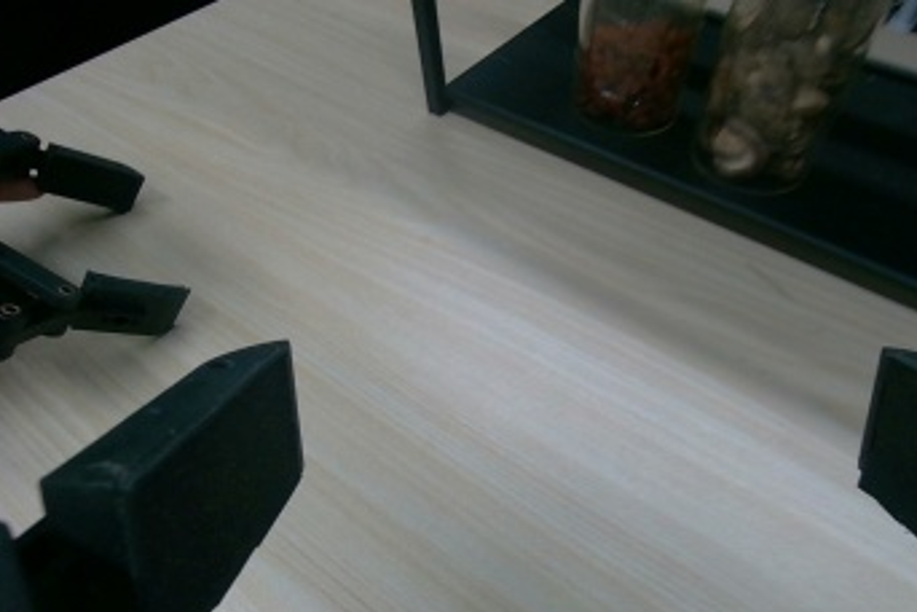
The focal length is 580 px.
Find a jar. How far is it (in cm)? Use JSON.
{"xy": [636, 36], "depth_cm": 29.2}
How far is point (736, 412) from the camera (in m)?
0.244
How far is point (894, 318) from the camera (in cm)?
27.5
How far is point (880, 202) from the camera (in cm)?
30.3
